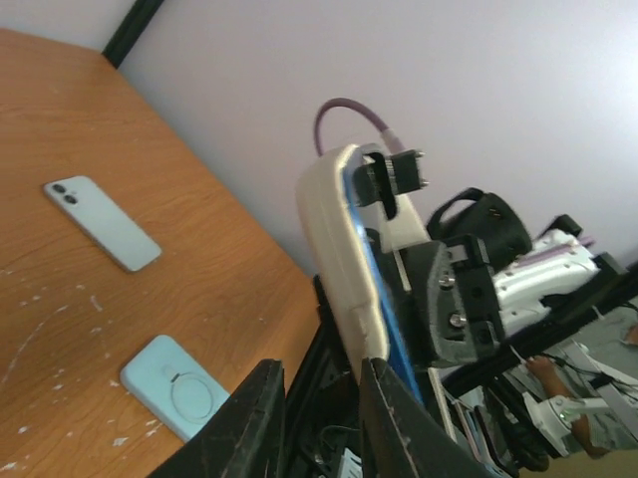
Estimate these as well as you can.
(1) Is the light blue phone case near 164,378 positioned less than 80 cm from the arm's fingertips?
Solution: Yes.
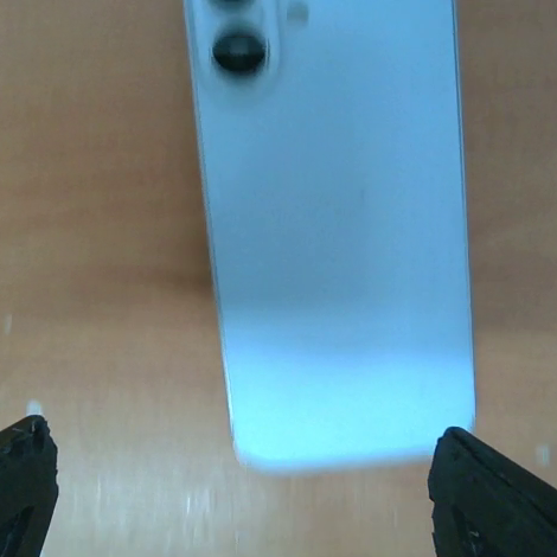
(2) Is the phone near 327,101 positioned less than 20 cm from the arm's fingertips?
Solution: Yes.
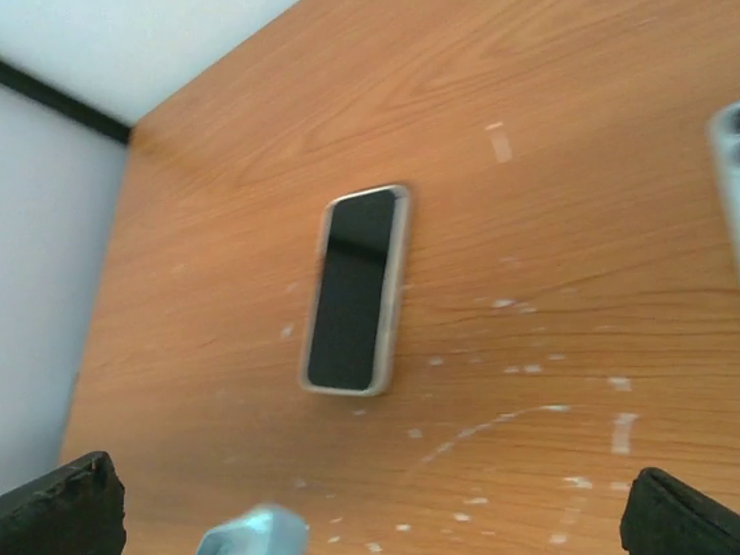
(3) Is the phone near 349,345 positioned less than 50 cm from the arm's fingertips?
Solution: Yes.
